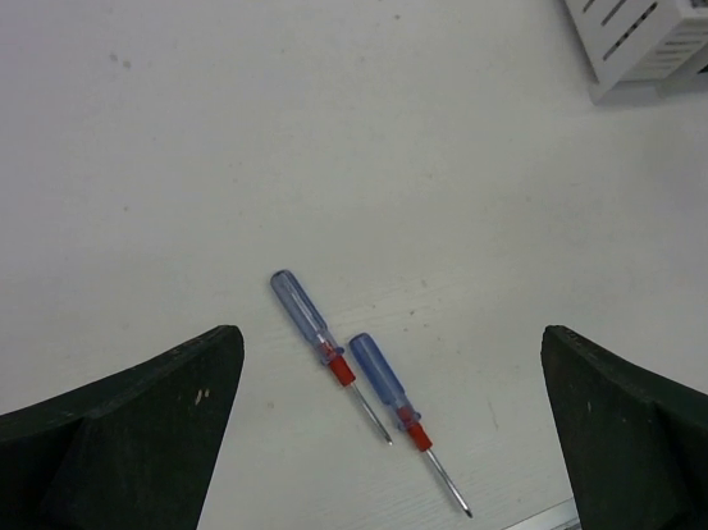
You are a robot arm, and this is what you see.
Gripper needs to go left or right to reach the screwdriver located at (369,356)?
left
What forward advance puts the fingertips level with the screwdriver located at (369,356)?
around 11.8 cm
